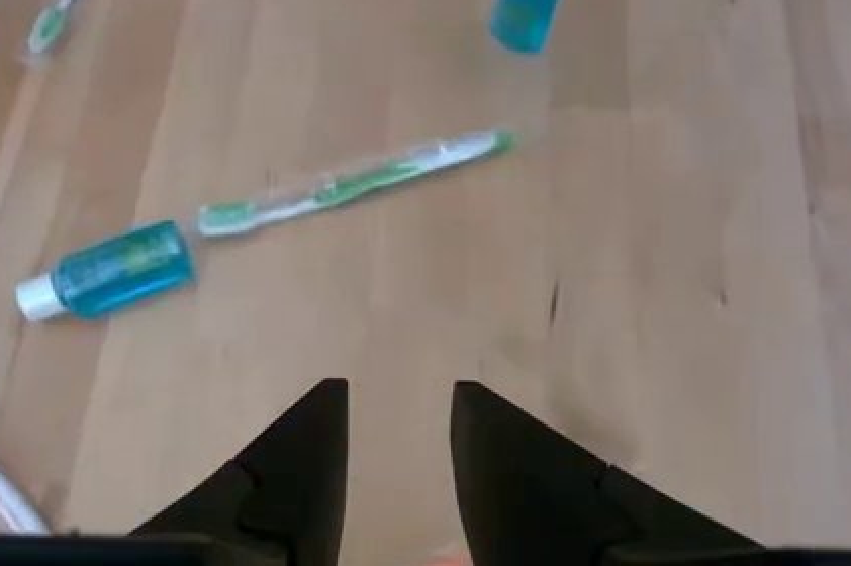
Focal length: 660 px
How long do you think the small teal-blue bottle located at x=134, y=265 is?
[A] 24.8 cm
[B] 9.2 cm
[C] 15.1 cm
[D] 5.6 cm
[B]
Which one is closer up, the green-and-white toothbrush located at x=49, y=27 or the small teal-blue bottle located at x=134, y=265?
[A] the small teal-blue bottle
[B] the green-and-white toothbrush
[A]
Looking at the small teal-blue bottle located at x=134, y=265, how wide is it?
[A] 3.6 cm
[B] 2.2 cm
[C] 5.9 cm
[A]
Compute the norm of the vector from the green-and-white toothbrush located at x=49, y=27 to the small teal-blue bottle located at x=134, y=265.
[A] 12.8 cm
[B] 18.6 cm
[B]
